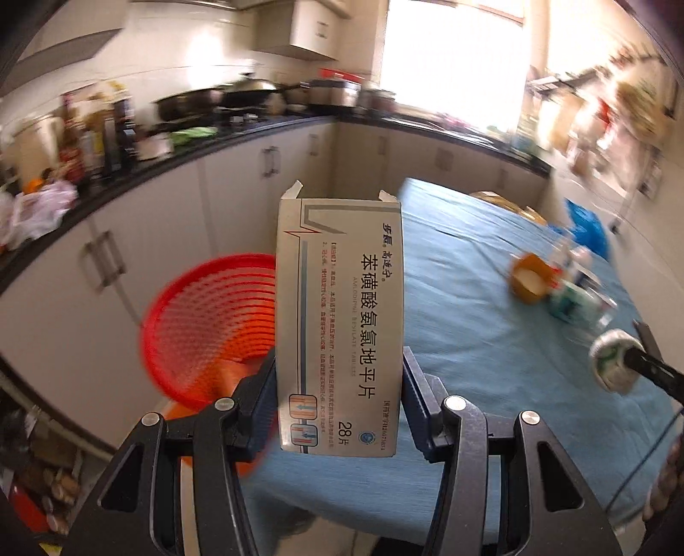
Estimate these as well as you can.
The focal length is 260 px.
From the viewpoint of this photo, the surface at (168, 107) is 65 cm away.
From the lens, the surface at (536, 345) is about 25 cm away.
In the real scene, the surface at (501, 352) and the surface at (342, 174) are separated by 170 cm, point to point.
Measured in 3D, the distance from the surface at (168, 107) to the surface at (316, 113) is 98 cm.
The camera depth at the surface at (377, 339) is 9 cm.
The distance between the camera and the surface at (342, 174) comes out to 171 cm.
